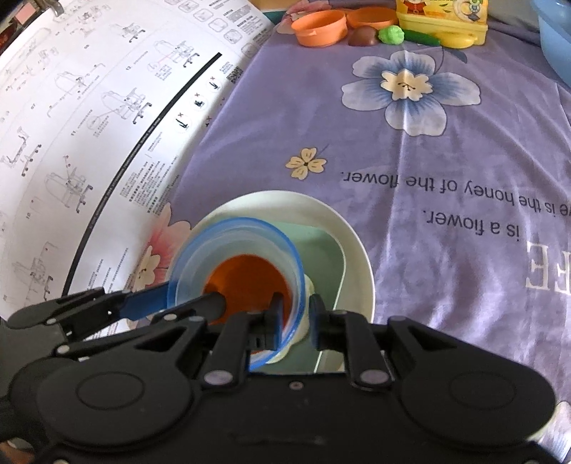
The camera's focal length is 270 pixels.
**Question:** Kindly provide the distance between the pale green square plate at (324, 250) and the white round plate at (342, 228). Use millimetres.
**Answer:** Close to 21mm.

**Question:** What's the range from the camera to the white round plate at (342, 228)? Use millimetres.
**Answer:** About 193mm from the camera.

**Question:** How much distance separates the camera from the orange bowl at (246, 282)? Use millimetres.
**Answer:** Approximately 160mm.

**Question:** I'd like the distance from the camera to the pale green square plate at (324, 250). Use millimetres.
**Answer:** Approximately 195mm.

